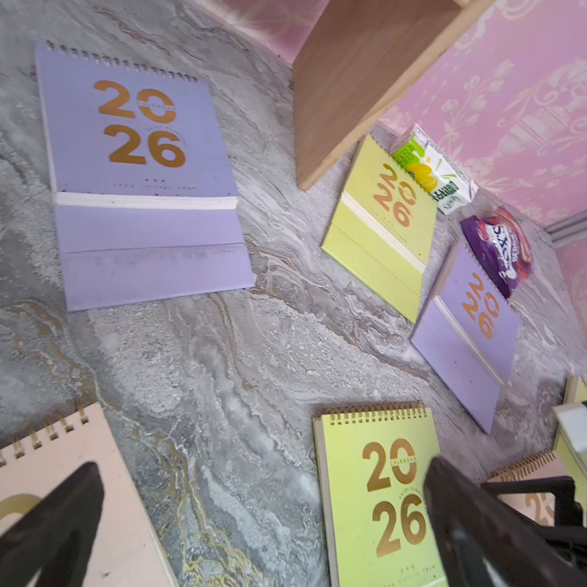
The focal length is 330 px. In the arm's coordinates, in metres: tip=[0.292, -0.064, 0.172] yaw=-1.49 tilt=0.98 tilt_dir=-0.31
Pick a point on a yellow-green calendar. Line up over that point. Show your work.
Yellow-green calendar: pixel (374, 443)
Going straight down, the gripper lands at: (148, 456)
Offset right in the picture ≈ 0.197 m
Offset up in the picture ≈ 0.007 m
Picture right, in the arm's axes = (cos(yaw), sin(yaw)) = (cos(-1.49), sin(-1.49)) = (0.081, -0.997)
Picture up, in the arm's axes = (-sin(yaw), cos(yaw)) = (0.997, 0.081)
Move = offset right * picture right + offset up * picture up = 0.197 * (0.081, -0.997) + 0.007 * (0.997, 0.081) = (0.023, -0.196) m
Target = tip + move = (0.292, -0.064) + (0.023, -0.196) = (0.315, -0.260) m
Distance to move = sqrt(0.023^2 + (-0.196)^2) = 0.197 m
Lined up before the move (within 0.02 m)? 0.197 >= 0.02, so no
